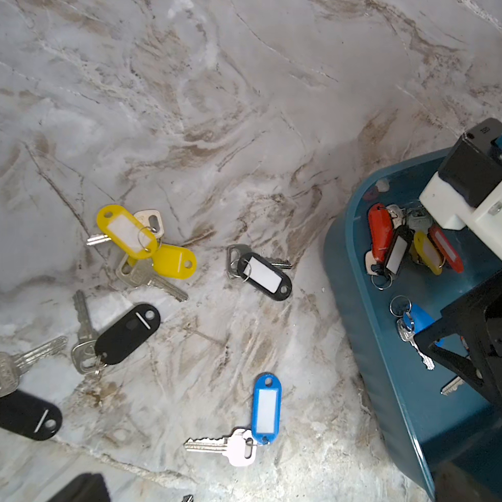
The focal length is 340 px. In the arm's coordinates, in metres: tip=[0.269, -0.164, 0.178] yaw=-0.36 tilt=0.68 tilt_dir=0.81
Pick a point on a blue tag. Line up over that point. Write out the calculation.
Blue tag: pixel (266, 414)
Going straight down, the gripper lands at: (205, 401)
Error right in the picture ≈ 0.045 m
Error up in the picture ≈ -0.011 m
Picture right, in the arm's axes = (cos(yaw), sin(yaw)) = (cos(-0.36), sin(-0.36)) = (0.936, -0.352)
Picture up, in the arm's axes = (-sin(yaw), cos(yaw)) = (0.352, 0.936)
Move = error right * picture right + error up * picture up = 0.045 * (0.936, -0.352) + (-0.011) * (0.352, 0.936) = (0.038, -0.026) m
Target = tip + move = (0.269, -0.164) + (0.038, -0.026) = (0.307, -0.190) m
Distance to move = sqrt(0.038^2 + (-0.026)^2) = 0.046 m
Lined up already (within 0.02 m)? 0.046 >= 0.02, so no
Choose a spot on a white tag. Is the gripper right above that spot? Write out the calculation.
White tag: pixel (255, 270)
Going straight down, the gripper lands at: (205, 401)
Error right in the picture ≈ 0.035 m
Error up in the picture ≈ 0.092 m
Picture right, in the arm's axes = (cos(yaw), sin(yaw)) = (cos(-0.36), sin(-0.36)) = (0.936, -0.352)
Picture up, in the arm's axes = (-sin(yaw), cos(yaw)) = (0.352, 0.936)
Move = error right * picture right + error up * picture up = 0.035 * (0.936, -0.352) + 0.092 * (0.352, 0.936) = (0.065, 0.074) m
Target = tip + move = (0.269, -0.164) + (0.065, 0.074) = (0.334, -0.090) m
Distance to move = sqrt(0.065^2 + 0.074^2) = 0.098 m
Lined up (within 0.02 m)? 0.098 >= 0.02, so no
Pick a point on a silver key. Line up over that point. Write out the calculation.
Silver key: pixel (0, 369)
Going straight down, the gripper lands at: (205, 401)
Error right in the picture ≈ -0.129 m
Error up in the picture ≈ 0.024 m
Picture right, in the arm's axes = (cos(yaw), sin(yaw)) = (cos(-0.36), sin(-0.36)) = (0.936, -0.352)
Picture up, in the arm's axes = (-sin(yaw), cos(yaw)) = (0.352, 0.936)
Move = error right * picture right + error up * picture up = -0.129 * (0.936, -0.352) + 0.024 * (0.352, 0.936) = (-0.112, 0.068) m
Target = tip + move = (0.269, -0.164) + (-0.112, 0.068) = (0.157, -0.096) m
Distance to move = sqrt((-0.112)^2 + 0.068^2) = 0.131 m
Lined up already (within 0.02 m)? 0.131 >= 0.02, so no
